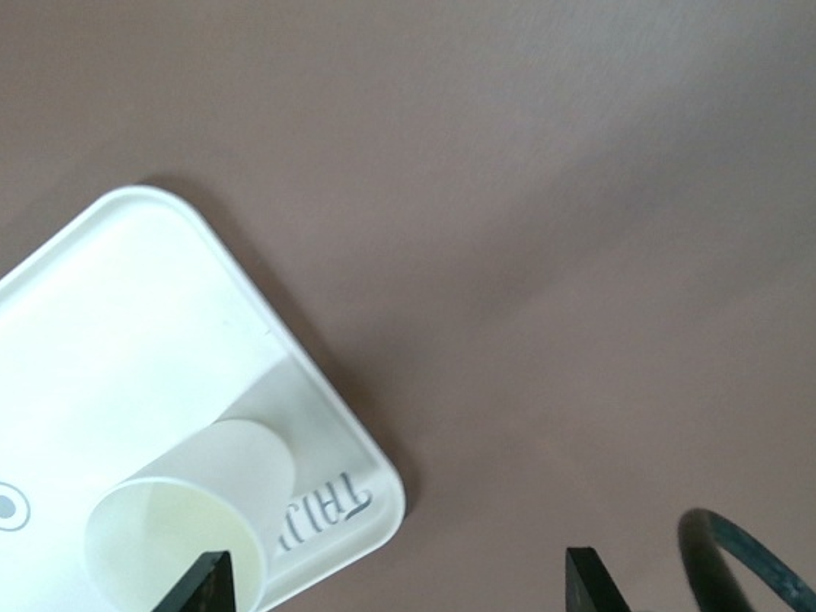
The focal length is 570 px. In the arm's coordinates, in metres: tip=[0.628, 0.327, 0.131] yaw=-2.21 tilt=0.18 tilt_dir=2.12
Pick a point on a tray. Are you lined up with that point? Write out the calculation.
Tray: pixel (98, 335)
Spot straight below the gripper: (429, 397)
Gap right in the picture ≈ -0.166 m
Gap up in the picture ≈ 0.035 m
Picture right, in the arm's axes = (cos(yaw), sin(yaw)) = (cos(-2.21), sin(-2.21)) = (-0.597, -0.803)
Picture up, in the arm's axes = (-sin(yaw), cos(yaw)) = (0.803, -0.597)
Move = gap right · picture right + gap up · picture up = -0.166 · (-0.597, -0.803) + 0.035 · (0.803, -0.597) = (0.127, 0.112) m
Goal = tip + move = (0.628, 0.327) + (0.127, 0.112) = (0.755, 0.439) m
Length of the move = √(0.127² + 0.112²) = 0.169 m
Lined up (within 0.02 m)? 0.169 ≥ 0.02, so no
